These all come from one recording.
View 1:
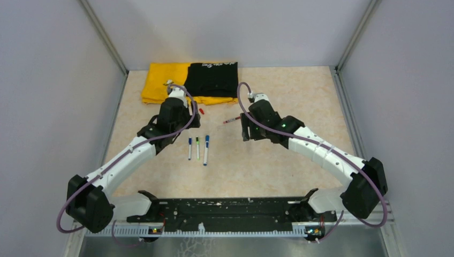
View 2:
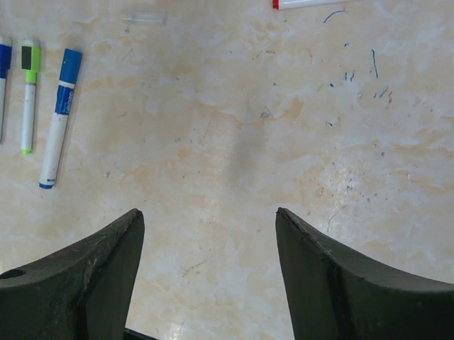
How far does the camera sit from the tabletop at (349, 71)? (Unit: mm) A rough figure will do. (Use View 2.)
270 millimeters
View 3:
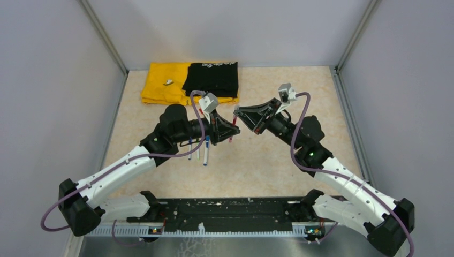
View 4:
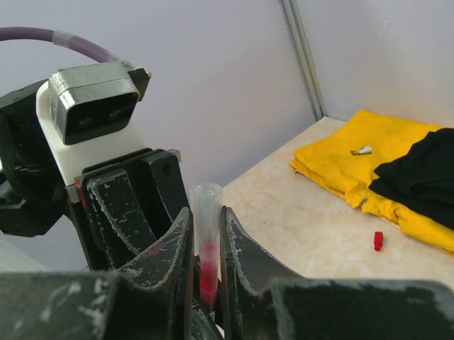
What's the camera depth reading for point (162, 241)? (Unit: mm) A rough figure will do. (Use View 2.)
316 millimeters
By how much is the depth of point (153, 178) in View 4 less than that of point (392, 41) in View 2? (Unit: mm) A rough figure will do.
74 millimeters
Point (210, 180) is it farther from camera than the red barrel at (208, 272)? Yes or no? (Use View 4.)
Yes
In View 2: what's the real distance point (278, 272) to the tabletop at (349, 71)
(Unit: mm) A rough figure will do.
199 millimeters
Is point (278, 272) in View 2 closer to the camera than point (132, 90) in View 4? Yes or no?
No
